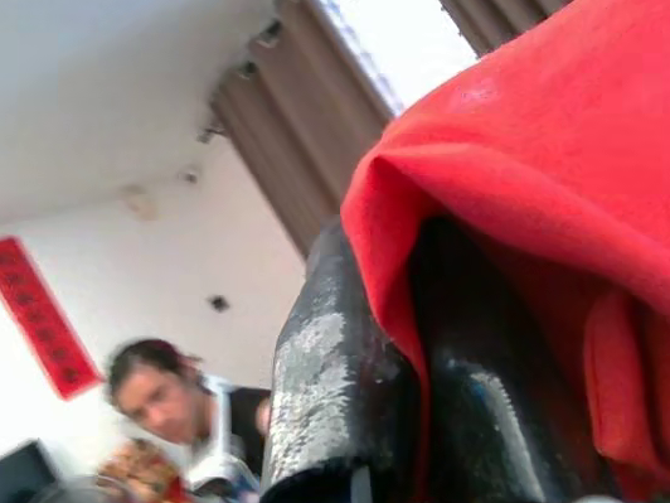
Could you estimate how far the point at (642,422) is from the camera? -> 0.063 m
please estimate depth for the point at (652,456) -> 0.064 m
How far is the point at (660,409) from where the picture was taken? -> 0.064 m
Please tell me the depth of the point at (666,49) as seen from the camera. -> 0.068 m
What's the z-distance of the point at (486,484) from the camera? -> 0.071 m
